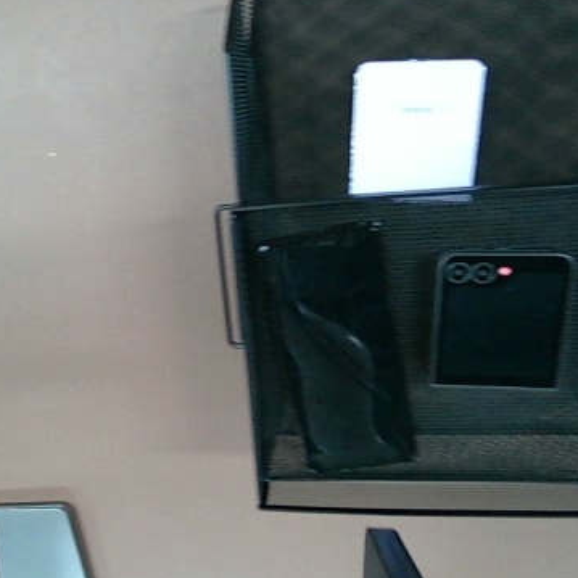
the phone at pixel (501, 301) side relative to gripper (left/right): Right.
fingers to the phone at pixel (501, 301) forward along the tool axis: 193 mm.
